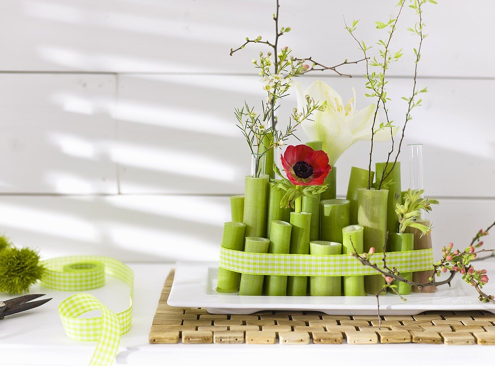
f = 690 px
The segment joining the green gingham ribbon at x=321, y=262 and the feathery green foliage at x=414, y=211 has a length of 143mm.
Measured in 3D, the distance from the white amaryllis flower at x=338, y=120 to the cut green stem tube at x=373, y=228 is 154mm.
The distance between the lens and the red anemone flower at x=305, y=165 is 889mm.
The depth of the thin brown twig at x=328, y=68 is 940mm.
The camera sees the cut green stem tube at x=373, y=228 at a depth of 923mm.
